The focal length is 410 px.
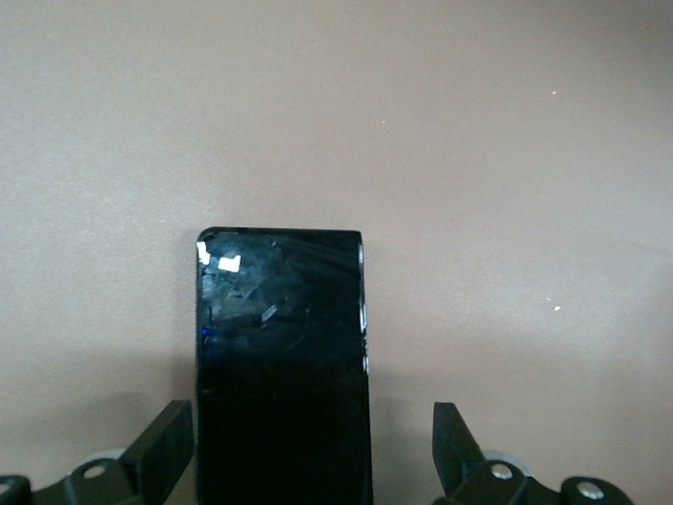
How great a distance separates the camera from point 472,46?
225mm

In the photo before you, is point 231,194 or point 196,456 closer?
point 196,456

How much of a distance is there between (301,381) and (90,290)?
8.9cm

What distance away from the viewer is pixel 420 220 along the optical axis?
0.205 meters

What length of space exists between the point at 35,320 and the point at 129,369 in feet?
0.125

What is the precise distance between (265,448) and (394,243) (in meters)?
0.107

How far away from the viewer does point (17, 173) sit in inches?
6.01

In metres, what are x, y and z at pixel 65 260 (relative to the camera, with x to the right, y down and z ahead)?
(-0.105, 0.001, 0.155)

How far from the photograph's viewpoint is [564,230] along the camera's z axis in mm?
234

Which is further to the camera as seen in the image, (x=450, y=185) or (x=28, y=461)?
(x=450, y=185)

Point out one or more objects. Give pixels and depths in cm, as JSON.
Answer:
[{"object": "black slab phone", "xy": [283, 347], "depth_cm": 15.2}]

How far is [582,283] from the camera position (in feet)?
0.768

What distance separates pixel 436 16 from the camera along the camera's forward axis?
0.220 metres

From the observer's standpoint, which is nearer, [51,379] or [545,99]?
[51,379]

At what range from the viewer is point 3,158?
0.152m

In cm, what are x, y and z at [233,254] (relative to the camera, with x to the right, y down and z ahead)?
(-4.0, -0.1, 15.2)

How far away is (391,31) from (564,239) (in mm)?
150

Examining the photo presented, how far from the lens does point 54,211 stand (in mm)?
155
